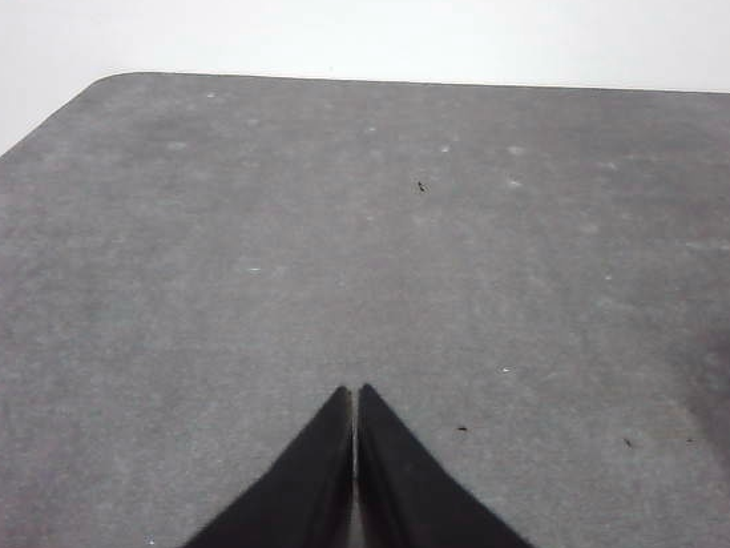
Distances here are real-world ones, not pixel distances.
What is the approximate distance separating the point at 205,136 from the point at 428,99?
9.92 inches

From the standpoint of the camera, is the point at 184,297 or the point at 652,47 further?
the point at 652,47

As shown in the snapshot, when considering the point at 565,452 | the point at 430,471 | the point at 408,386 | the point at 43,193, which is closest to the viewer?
the point at 430,471

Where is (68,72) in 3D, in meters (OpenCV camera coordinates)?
(-0.340, -0.231, 0.685)

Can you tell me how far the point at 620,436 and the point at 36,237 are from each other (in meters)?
0.362

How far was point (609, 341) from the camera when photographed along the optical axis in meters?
0.329

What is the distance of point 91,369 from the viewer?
295mm

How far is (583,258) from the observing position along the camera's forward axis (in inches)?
15.73

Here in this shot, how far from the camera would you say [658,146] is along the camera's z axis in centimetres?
56.4

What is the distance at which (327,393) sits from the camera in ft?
0.948

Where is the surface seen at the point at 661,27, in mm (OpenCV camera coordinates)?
(330, -275, 675)

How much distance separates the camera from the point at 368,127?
0.584 meters

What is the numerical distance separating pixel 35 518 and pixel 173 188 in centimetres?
28.1

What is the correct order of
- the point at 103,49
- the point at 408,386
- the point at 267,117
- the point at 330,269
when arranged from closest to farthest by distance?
1. the point at 408,386
2. the point at 330,269
3. the point at 267,117
4. the point at 103,49

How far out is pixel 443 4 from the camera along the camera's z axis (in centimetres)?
65.6

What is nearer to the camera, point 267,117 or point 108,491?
point 108,491

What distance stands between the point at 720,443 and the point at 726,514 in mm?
38

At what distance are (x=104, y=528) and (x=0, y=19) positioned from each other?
25.18 inches

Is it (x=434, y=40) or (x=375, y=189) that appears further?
(x=434, y=40)

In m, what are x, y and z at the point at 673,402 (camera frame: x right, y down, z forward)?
(0.147, 0.061, 0.294)

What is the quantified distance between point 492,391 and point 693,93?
0.585m

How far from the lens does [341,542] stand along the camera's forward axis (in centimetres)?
10.6

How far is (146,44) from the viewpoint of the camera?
2.203 feet
